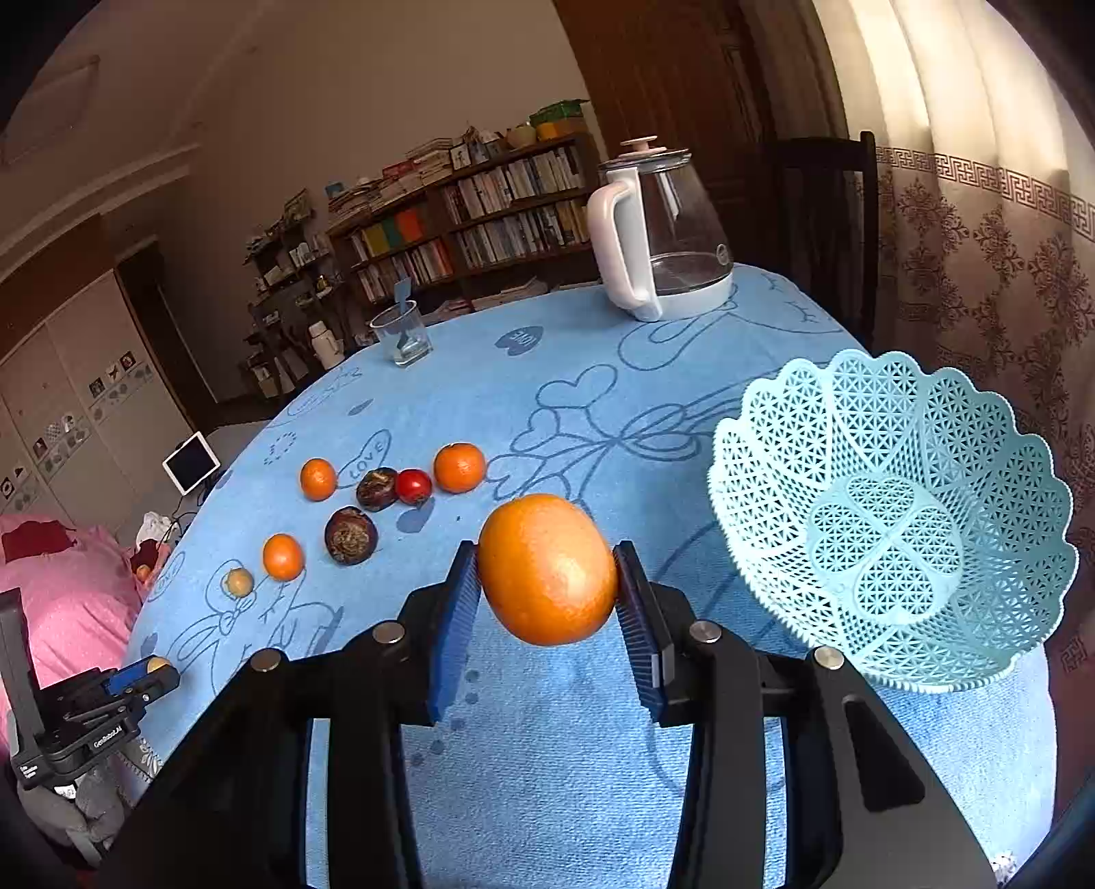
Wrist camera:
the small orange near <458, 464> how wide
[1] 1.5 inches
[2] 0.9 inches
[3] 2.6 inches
[1] 1.5 inches
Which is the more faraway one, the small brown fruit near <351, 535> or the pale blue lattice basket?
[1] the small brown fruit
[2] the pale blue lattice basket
[1] the small brown fruit
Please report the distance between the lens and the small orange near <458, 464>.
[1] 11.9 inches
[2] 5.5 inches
[1] 11.9 inches
